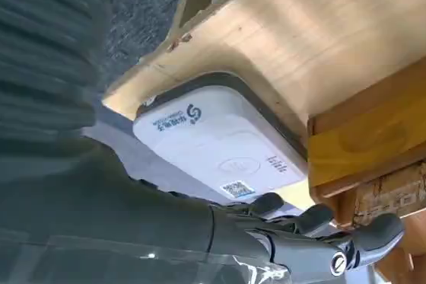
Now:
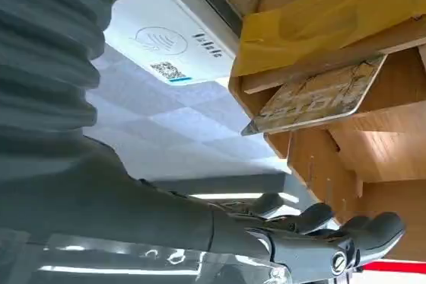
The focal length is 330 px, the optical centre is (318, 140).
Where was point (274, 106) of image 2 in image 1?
[366, 206]
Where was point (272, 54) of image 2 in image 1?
[341, 165]
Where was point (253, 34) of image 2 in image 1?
[318, 151]
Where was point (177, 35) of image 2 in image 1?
[254, 161]
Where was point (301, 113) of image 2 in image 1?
[397, 209]
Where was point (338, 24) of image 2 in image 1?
[391, 137]
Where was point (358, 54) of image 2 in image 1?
[414, 156]
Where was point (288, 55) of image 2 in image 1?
[356, 163]
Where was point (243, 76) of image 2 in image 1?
[319, 185]
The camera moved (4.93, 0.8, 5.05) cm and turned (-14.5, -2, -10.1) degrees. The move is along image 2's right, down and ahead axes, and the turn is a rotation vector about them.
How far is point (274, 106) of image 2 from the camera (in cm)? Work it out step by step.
In image 1: (366, 206)
Lens distortion: small
Without the rotation = (366, 206) rotated by (14.5, 2, 10.1) degrees = (372, 130)
Disparity in x = 372 - 274 = 98 px
Pixels from centre = 372 - 318 = 54 px
Depth = (focal length * move right - pixels from centre * move ahead) / disparity = (330 * 4.93 - 54 * 5.05) / 98 = (1626.9 - 272.7) / 98 = 1354.2 / 98 = 13.8 cm
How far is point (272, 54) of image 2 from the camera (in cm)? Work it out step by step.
In image 1: (341, 165)
Lens distortion: small
Without the rotation = (341, 165) rotated by (14.5, 2, 10.1) degrees = (356, 86)
Disparity in x = 356 - 272 = 84 px
Pixels from centre = 356 - 318 = 38 px
Depth = (focal length * move right - pixels from centre * move ahead) / disparity = (330 * 4.93 - 38 * 5.05) / 84 = (1626.9 - 191.9) / 84 = 1435 / 84 = 17.1 cm
